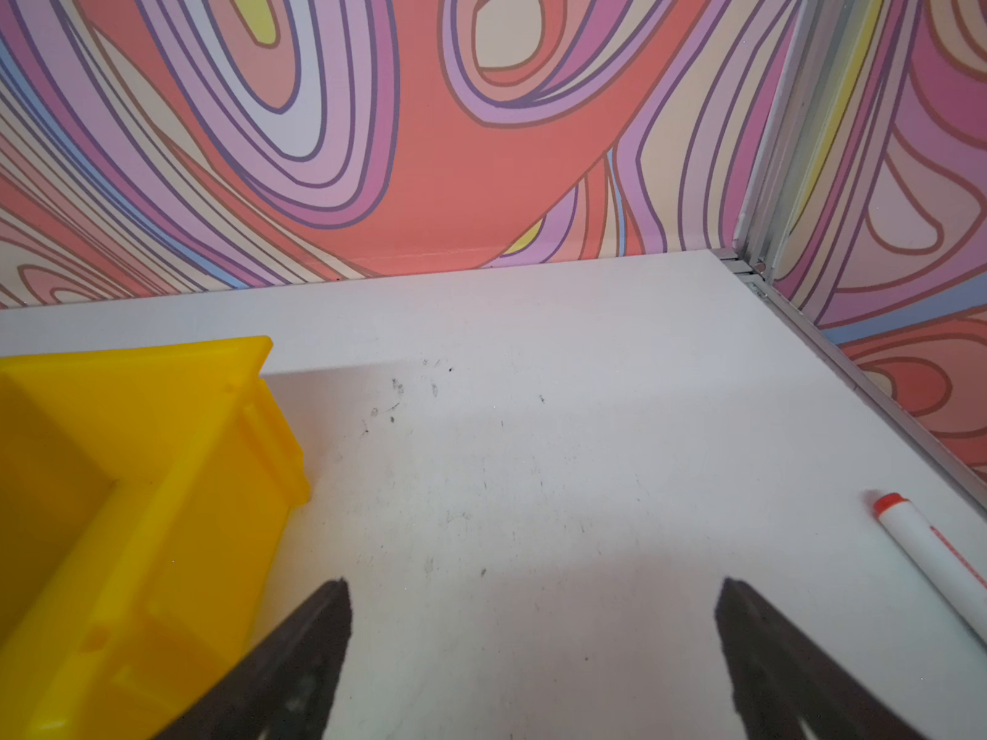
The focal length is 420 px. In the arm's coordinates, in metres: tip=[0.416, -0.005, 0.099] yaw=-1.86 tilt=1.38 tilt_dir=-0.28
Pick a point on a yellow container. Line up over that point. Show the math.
Yellow container: at (134, 479)
Where the gripper would land: (533, 728)
Gap right in the image: about -0.214 m
Gap up in the image: about 0.100 m
Image right, in the arm's axes = (cos(yaw), sin(yaw)) = (cos(-1.86), sin(-1.86)) = (-0.285, -0.958)
Image up, in the arm's axes = (-sin(yaw), cos(yaw)) = (0.958, -0.285)
Move = gap right * image right + gap up * image up = -0.214 * (-0.285, -0.958) + 0.100 * (0.958, -0.285) = (0.157, 0.177) m
Target = tip + move = (0.416, -0.005) + (0.157, 0.177) = (0.573, 0.172) m
Distance to move = sqrt(0.157^2 + 0.177^2) = 0.237 m
Lined up already (within 0.02 m)? 0.237 >= 0.02, so no
